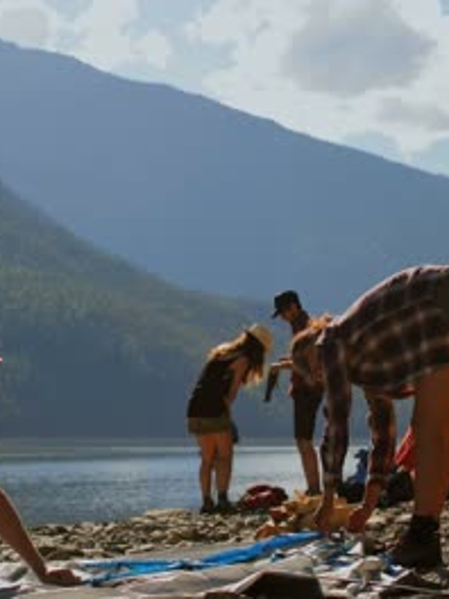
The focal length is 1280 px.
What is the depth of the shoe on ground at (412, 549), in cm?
745.7
